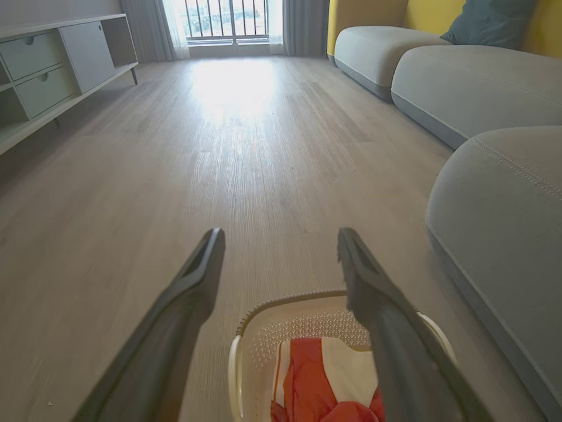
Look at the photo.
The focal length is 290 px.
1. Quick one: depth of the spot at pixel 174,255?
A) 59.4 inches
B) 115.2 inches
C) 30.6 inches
C
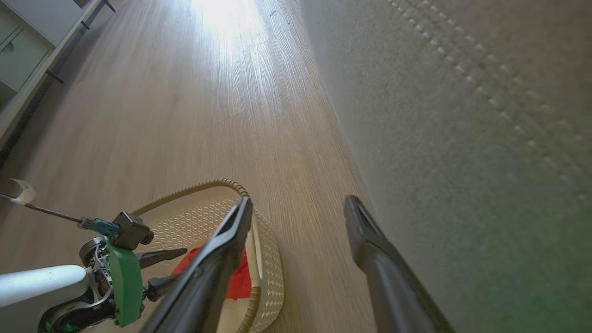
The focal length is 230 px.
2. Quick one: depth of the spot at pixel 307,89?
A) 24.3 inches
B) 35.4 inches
A
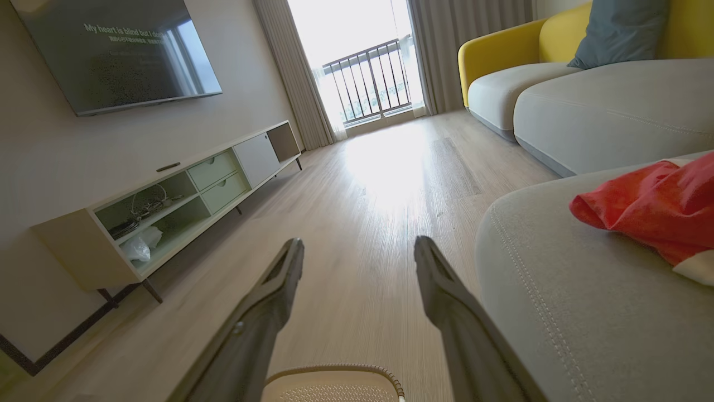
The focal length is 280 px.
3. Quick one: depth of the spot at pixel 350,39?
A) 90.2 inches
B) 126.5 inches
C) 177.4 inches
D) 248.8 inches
B
